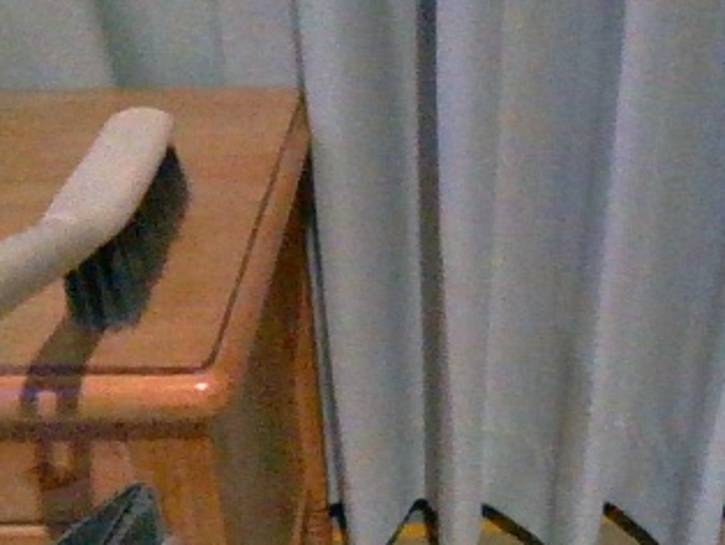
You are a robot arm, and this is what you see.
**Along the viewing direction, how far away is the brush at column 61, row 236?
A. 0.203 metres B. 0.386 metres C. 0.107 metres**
B. 0.386 metres

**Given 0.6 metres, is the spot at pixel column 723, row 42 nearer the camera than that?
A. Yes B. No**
B. No

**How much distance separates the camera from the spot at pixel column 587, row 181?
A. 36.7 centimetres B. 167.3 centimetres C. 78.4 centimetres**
C. 78.4 centimetres

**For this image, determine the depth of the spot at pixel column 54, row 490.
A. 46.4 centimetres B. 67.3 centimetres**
A. 46.4 centimetres

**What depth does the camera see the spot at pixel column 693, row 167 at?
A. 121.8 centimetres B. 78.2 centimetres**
B. 78.2 centimetres

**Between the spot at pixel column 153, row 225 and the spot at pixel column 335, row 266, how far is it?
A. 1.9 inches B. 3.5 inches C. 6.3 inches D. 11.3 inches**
D. 11.3 inches

